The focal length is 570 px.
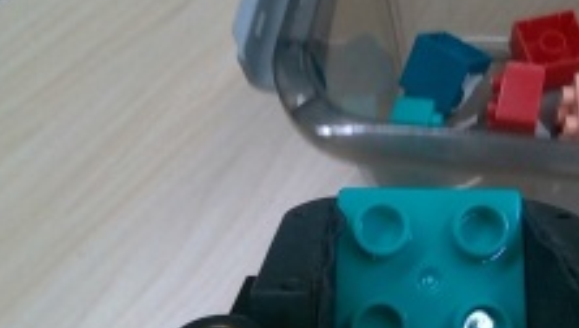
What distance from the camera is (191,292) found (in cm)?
28.8

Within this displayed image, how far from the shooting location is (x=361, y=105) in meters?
0.241

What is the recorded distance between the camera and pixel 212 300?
283 millimetres

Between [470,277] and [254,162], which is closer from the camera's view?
[470,277]

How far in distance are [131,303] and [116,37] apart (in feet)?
0.582

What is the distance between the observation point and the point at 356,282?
10.2 centimetres

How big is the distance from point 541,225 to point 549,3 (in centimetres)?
26.8

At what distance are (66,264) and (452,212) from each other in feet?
0.859

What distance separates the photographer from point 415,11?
335 millimetres

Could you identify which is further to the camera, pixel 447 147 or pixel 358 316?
pixel 447 147

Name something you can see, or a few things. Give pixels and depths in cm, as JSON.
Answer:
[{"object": "teal four-stud plastic brick", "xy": [429, 285], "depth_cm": 10.0}]

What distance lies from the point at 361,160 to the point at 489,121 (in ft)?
0.437

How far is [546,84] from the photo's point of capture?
0.901 ft

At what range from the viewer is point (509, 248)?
0.328ft

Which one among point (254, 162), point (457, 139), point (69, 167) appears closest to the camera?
point (457, 139)

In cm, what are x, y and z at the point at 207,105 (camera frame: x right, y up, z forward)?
(-4.6, 3.3, 34.2)

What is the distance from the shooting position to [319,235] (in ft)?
0.306

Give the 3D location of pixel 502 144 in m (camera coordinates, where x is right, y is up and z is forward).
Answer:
(0.056, 0.005, 0.143)
